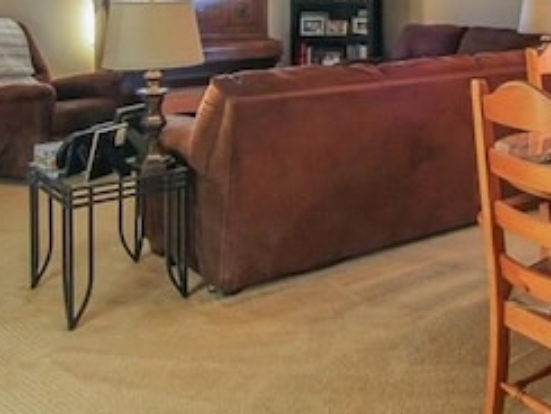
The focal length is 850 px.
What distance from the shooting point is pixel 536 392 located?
2.57m

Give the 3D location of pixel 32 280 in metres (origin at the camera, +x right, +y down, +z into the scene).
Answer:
(-0.97, 0.28, 3.74)

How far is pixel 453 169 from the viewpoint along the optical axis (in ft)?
13.2

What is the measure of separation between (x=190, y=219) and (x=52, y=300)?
0.60 metres

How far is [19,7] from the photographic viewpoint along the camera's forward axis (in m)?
6.47

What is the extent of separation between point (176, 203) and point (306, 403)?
1.27 m

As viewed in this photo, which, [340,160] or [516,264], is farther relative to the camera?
[340,160]

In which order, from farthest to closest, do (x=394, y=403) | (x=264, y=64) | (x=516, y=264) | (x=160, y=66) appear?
(x=264, y=64) → (x=160, y=66) → (x=394, y=403) → (x=516, y=264)

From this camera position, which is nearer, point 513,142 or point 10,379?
point 513,142

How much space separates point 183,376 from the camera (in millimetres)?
2861

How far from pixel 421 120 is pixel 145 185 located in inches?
49.2

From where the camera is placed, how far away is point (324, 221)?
3.67 metres

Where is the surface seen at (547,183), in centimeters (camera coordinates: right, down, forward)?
(63, -5, 192)

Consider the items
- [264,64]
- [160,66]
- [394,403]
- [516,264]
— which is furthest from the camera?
[264,64]

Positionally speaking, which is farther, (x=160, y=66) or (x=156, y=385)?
(x=160, y=66)

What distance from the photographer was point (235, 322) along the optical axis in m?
3.25

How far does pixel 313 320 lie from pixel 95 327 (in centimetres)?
78

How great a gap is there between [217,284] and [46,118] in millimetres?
2569

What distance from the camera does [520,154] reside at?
2.31m

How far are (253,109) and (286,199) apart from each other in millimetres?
413

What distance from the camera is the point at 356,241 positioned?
149 inches

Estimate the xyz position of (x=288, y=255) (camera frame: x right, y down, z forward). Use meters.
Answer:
(0.06, 0.19, 3.61)

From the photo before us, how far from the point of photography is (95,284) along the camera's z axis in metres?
3.74
